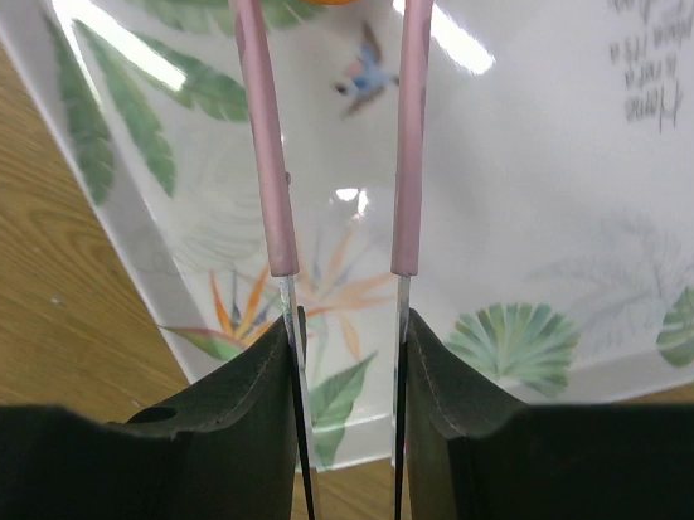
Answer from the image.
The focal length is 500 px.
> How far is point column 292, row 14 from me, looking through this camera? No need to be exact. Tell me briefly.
Point column 292, row 14 is at a depth of 168 mm.
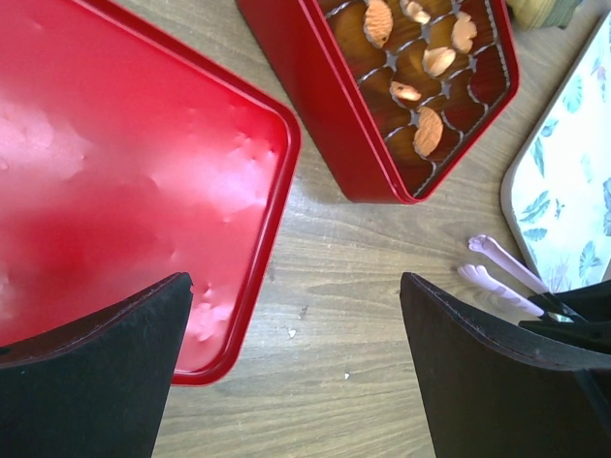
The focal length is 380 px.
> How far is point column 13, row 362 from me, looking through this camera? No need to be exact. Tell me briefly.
Point column 13, row 362 is at a depth of 66 mm.
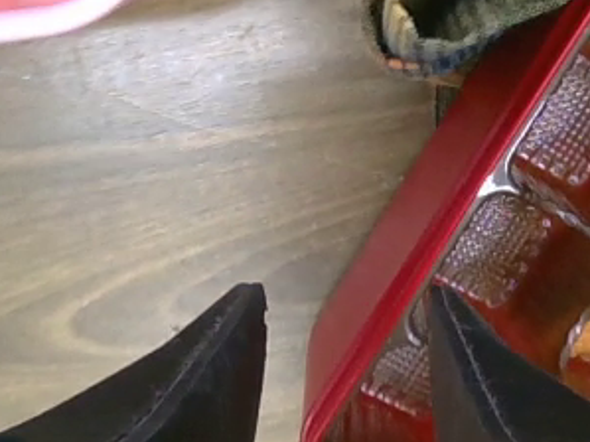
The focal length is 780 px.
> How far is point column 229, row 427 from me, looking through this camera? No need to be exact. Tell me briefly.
Point column 229, row 427 is at a depth of 117 mm.
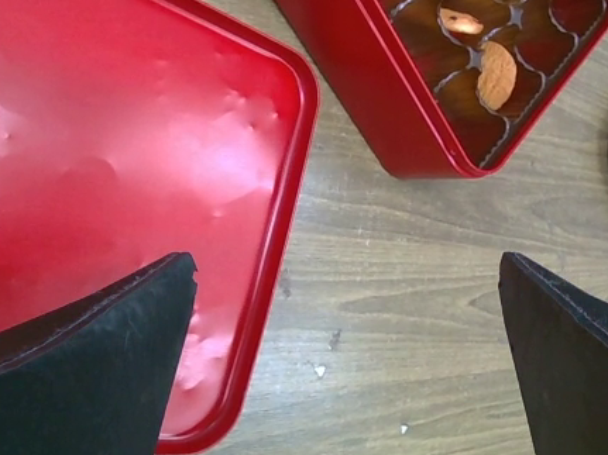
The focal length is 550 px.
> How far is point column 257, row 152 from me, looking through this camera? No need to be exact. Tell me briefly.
Point column 257, row 152 is at a depth of 263 mm.
